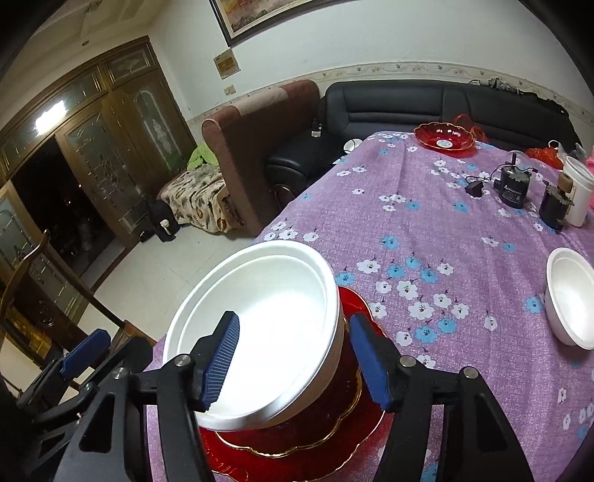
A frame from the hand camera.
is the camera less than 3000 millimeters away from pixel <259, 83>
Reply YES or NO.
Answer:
YES.
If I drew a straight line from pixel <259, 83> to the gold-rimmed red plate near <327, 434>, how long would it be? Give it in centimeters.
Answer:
239.0 centimeters.
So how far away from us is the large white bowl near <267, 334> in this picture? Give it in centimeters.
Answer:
18.6 centimeters.
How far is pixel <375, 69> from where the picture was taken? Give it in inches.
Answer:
44.0 inches.
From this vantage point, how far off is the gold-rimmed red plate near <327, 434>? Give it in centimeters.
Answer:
13.0 centimeters.
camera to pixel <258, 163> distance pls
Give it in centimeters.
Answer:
128.9 centimeters.
